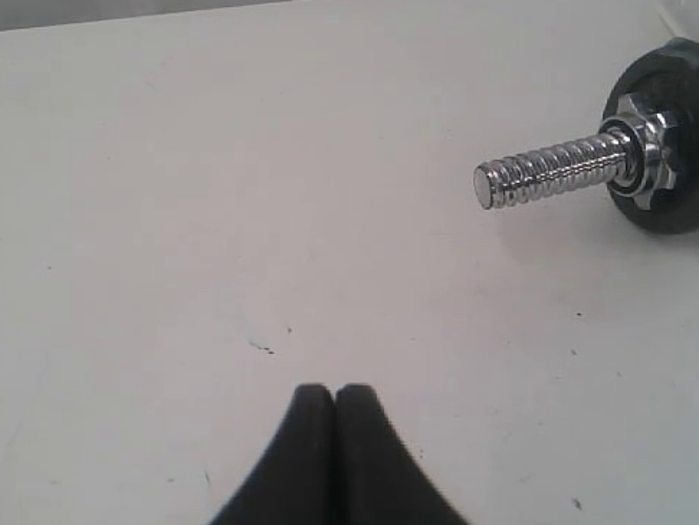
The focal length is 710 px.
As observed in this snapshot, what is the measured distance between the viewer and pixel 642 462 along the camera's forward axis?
0.274m

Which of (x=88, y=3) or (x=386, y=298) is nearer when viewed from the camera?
(x=386, y=298)

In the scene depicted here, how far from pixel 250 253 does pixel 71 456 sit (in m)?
0.142

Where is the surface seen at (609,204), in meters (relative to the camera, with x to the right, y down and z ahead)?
(0.145, -0.032, 0.404)

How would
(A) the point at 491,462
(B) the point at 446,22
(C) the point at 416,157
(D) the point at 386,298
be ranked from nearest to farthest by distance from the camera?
(A) the point at 491,462 → (D) the point at 386,298 → (C) the point at 416,157 → (B) the point at 446,22

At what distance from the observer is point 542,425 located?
28.9 centimetres

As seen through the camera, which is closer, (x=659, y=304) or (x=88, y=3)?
(x=659, y=304)

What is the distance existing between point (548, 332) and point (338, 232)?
0.130m

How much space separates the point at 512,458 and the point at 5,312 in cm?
26.1

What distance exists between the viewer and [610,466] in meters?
0.273

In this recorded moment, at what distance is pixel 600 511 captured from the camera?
0.849 ft

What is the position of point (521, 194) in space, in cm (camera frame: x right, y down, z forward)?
(8.2, -3.3, 34.3)

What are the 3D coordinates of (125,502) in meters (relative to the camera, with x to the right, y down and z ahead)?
(-0.087, 0.093, 0.275)

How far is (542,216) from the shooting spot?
399 mm

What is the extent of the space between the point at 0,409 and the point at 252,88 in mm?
325

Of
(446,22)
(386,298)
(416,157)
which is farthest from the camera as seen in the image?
(446,22)

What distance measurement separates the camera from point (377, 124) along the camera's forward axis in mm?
495

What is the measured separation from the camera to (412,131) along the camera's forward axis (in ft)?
1.584

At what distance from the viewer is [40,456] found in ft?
0.963

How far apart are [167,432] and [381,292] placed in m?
0.123

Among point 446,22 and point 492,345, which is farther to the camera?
point 446,22

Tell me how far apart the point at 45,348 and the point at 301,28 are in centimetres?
40.8

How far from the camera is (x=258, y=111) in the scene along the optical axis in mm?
524
